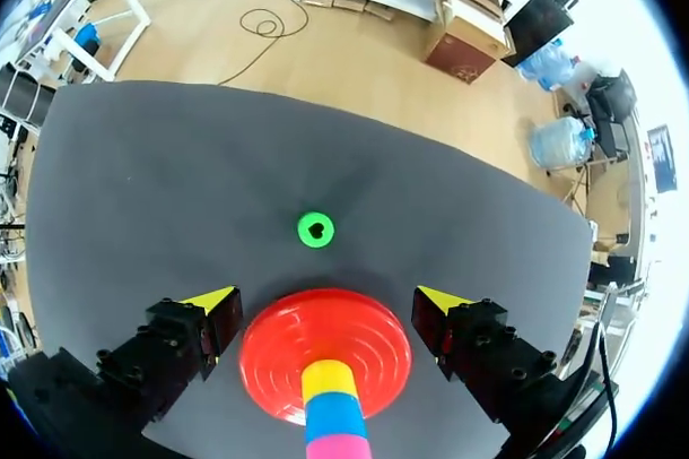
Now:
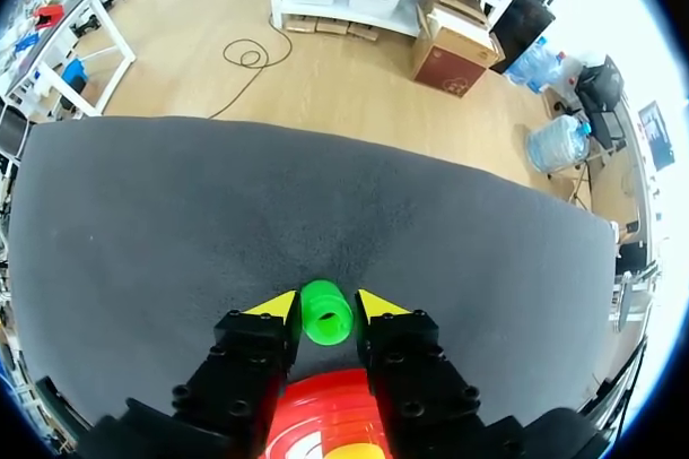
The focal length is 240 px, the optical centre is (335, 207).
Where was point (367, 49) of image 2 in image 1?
[382, 27]
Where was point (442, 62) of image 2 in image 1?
[453, 49]
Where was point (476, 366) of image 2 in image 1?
hidden
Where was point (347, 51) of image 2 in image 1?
[362, 28]
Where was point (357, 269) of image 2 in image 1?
[344, 210]
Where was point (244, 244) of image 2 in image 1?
[263, 185]
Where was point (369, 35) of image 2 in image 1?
[385, 15]
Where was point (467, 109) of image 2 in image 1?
[473, 95]
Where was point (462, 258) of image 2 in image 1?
[428, 214]
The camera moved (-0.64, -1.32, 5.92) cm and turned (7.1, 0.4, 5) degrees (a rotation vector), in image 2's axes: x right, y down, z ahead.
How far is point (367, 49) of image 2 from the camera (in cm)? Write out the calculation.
Match in image 1: (382, 27)
Lens distortion: too large to triangulate
Estimated depth ≈ 110.7 cm
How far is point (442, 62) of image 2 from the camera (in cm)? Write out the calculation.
Match in image 1: (453, 49)
Lens distortion: too large to triangulate
Estimated depth ≈ 90.1 cm
